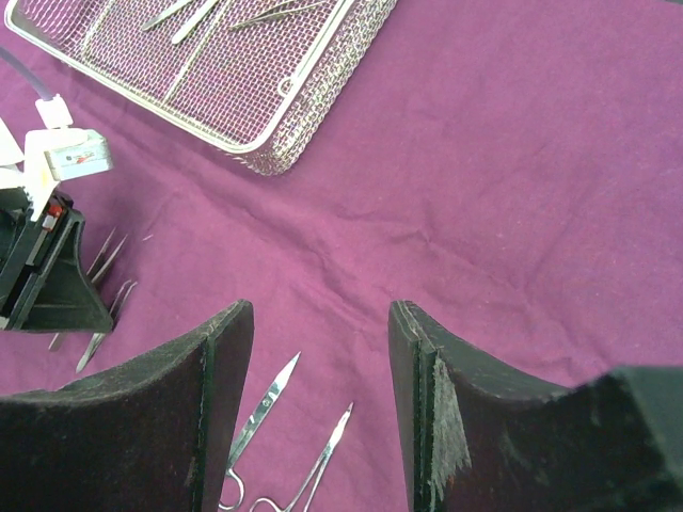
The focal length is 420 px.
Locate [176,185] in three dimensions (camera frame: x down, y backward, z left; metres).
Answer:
(-0.071, -0.398, 0.158)

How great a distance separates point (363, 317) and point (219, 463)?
22.4cm

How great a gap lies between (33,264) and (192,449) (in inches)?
11.80

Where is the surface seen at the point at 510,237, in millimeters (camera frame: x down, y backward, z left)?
(-17, -307, -123)

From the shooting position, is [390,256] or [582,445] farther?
[390,256]

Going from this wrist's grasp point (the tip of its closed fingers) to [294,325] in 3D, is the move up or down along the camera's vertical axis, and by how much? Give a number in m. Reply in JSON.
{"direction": "down", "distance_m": 0.036}

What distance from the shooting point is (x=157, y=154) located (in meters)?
0.412

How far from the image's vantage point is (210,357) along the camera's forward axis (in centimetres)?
9.6

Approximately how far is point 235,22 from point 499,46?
0.256m

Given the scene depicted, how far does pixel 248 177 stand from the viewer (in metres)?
0.375

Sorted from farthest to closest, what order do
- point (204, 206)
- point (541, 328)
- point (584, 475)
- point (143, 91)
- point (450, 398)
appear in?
point (143, 91)
point (204, 206)
point (541, 328)
point (450, 398)
point (584, 475)

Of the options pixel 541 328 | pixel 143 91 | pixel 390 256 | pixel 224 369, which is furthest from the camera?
pixel 143 91

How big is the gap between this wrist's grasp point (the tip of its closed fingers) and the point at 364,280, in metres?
0.181

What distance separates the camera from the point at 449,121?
0.338 metres

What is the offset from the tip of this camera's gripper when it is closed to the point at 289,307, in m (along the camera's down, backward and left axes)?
(0.022, -0.194, 0.035)

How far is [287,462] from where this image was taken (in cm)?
31.9

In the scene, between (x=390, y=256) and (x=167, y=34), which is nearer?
(x=390, y=256)

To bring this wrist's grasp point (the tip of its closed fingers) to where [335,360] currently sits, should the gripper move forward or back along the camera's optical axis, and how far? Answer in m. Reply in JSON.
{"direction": "forward", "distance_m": 0.175}

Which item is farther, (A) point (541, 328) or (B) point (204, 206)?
(B) point (204, 206)

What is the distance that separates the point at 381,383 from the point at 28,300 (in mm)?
270

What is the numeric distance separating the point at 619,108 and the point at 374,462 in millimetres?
314

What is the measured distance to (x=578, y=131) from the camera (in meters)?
0.309

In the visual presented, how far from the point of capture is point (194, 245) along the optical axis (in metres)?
0.380

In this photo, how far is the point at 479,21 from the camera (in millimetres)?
349

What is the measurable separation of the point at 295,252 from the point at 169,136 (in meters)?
0.185

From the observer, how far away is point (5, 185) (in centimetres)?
43.4

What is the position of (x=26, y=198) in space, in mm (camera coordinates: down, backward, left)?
(-45, -303, 231)
